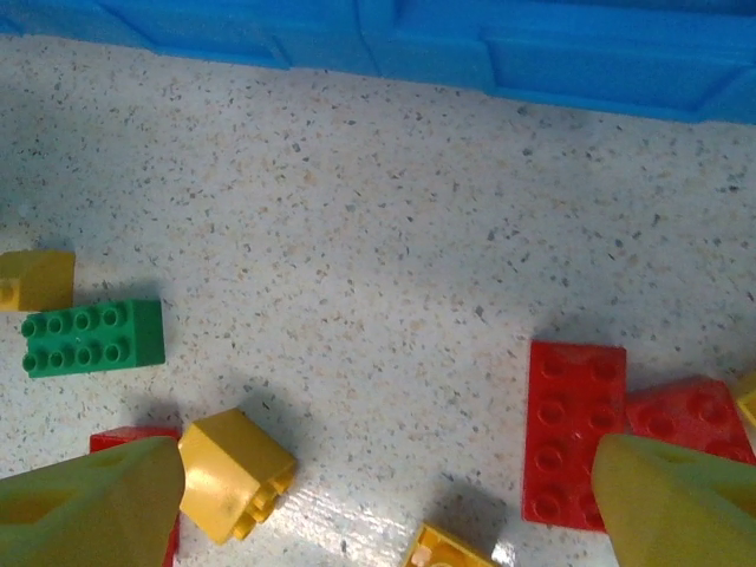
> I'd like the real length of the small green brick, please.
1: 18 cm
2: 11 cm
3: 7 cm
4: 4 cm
3: 7 cm
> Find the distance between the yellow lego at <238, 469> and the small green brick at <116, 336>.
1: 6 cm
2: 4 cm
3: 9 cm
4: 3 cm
3: 9 cm
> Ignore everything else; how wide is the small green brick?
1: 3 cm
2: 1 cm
1: 3 cm
